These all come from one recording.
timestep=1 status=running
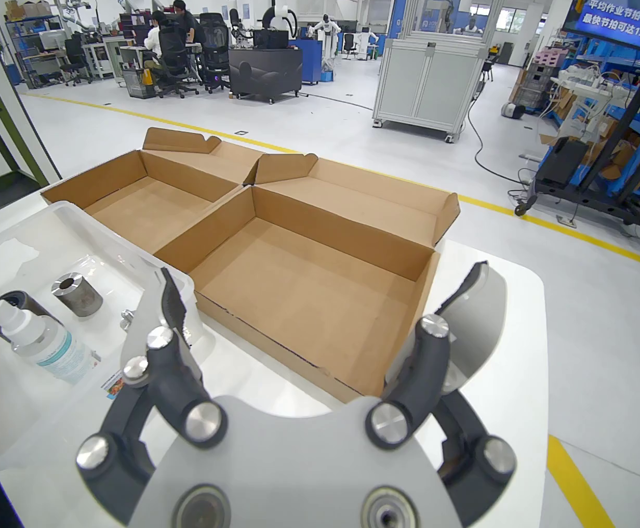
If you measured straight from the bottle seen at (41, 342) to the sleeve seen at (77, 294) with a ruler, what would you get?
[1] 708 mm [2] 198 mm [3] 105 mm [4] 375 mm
[3] 105 mm

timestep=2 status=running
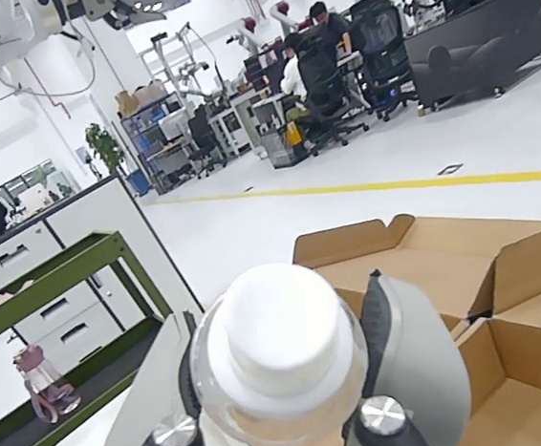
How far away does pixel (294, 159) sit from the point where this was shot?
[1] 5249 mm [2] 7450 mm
[1] 5249 mm

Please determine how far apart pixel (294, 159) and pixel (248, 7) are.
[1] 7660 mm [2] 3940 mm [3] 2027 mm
[2] 3940 mm

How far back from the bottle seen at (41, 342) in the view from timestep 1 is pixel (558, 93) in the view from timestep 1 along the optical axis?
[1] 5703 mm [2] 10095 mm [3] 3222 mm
[3] 3222 mm

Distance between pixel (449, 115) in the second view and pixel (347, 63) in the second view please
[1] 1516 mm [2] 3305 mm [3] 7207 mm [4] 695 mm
[1] 1516 mm

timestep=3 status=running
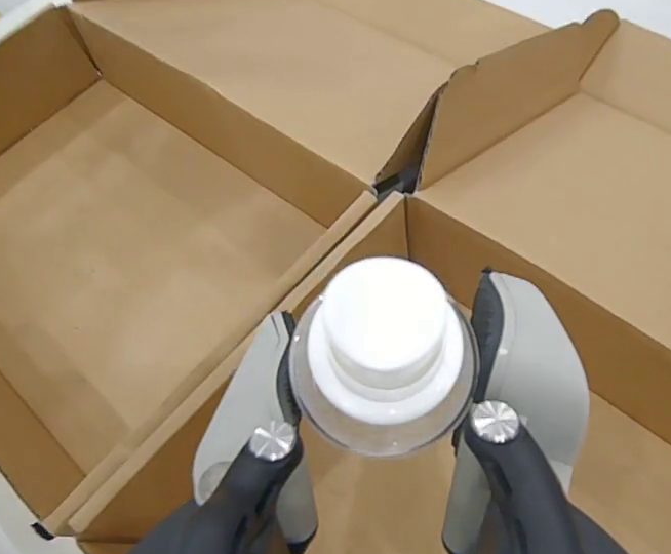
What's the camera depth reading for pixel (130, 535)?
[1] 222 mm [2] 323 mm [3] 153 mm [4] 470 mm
[1] 222 mm

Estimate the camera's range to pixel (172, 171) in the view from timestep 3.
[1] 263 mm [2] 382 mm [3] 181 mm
[2] 382 mm

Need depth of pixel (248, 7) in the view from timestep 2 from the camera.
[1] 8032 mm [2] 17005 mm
[1] 8032 mm

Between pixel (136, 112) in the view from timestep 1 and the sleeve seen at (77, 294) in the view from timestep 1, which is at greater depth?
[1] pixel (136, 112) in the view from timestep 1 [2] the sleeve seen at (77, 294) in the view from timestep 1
[1] pixel (136, 112) in the view from timestep 1

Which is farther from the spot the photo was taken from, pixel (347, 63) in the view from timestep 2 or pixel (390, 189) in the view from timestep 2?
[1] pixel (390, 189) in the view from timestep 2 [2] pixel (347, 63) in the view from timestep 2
[2] pixel (347, 63) in the view from timestep 2

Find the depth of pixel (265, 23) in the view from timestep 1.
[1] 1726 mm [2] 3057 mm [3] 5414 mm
[2] 3057 mm

